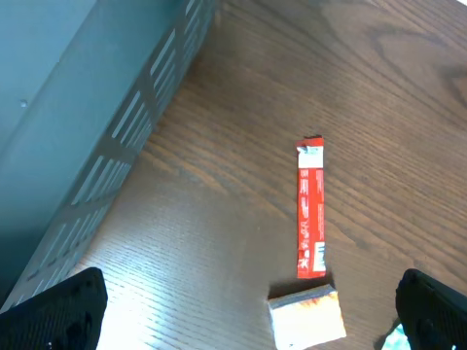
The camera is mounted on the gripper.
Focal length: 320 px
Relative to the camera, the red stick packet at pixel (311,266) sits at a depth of 13.8 in.
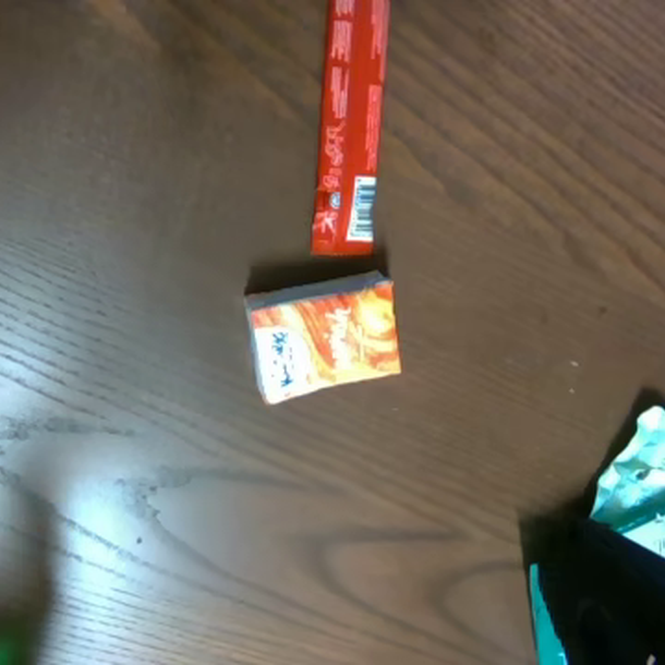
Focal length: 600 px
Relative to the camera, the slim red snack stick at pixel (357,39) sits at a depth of 11.1 in.
